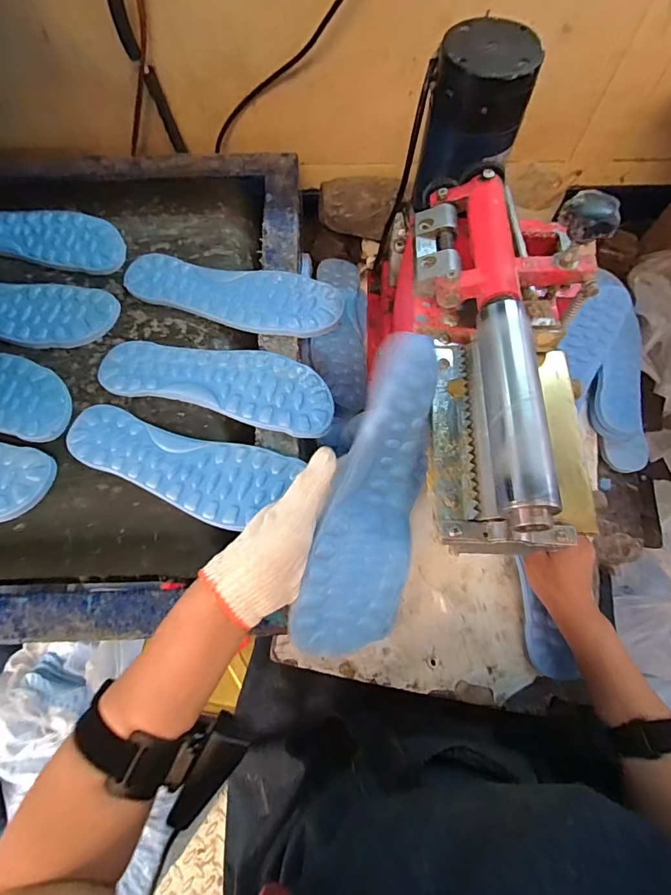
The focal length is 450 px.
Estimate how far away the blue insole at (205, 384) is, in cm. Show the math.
Edges: (107, 353), (334, 408)
Real span ~ 24.6 cm
Span in the image = sqrt((334 - 107)**2 + (408 - 353)**2) = 234 px
Depth = focal length * real span / span in the image = 450 * 24.6 / 234 = 47.3 cm
